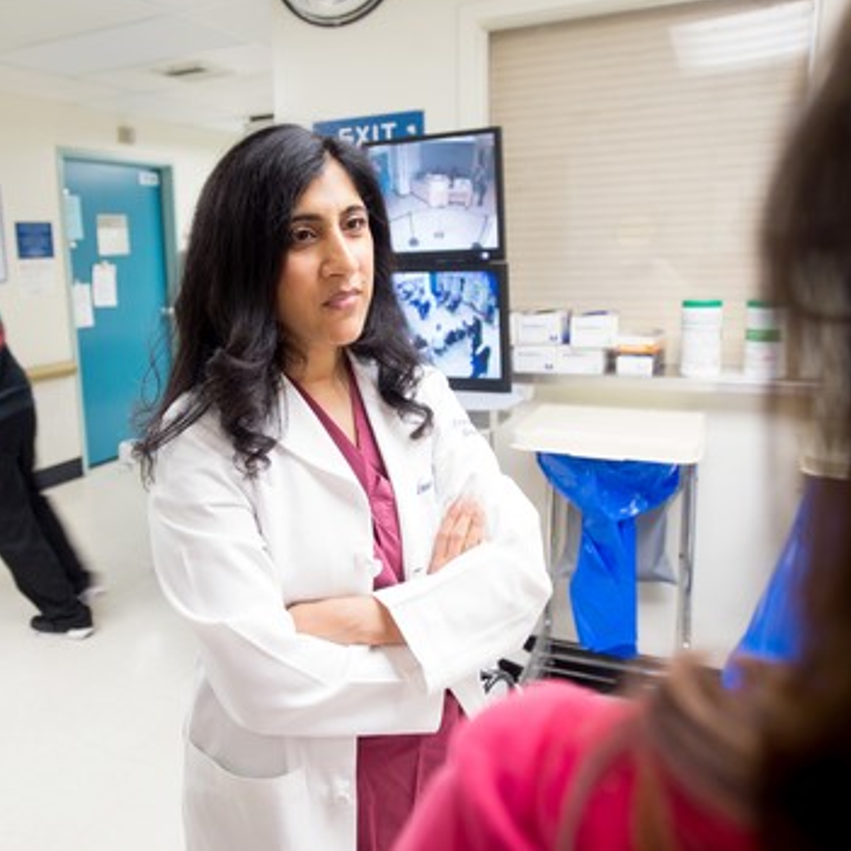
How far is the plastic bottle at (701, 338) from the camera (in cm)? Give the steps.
Edge pixels: (702, 299), (700, 377)
Actual size ≈ 24.9 cm
Size in pixels = sqrt((702 - 700)^2 + (377 - 299)^2) = 78 px
Focal length ≈ 770 px
Depth = focal length * actual size / size in pixels = 770 * 24.9 / 78 = 245.8 cm
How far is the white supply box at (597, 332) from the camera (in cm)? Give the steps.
Edge pixels: (568, 330), (619, 330)
Actual size ≈ 17.1 cm
Size in pixels = 619 - 568 = 51 px
Depth = focal length * actual size / size in pixels = 770 * 17.1 / 51 = 258.2 cm
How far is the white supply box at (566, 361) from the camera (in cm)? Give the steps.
Edge pixels: (512, 358), (608, 360)
Actual size ≈ 32.6 cm
Size in pixels = sqrt((608 - 512)^2 + (360 - 358)^2) = 96 px
Depth = focal length * actual size / size in pixels = 770 * 32.6 / 96 = 261.5 cm
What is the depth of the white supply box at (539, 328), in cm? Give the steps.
Edge pixels: (511, 328), (568, 328)
Actual size ≈ 19.3 cm
Size in pixels = 568 - 511 = 57 px
Depth = focal length * actual size / size in pixels = 770 * 19.3 / 57 = 260.7 cm
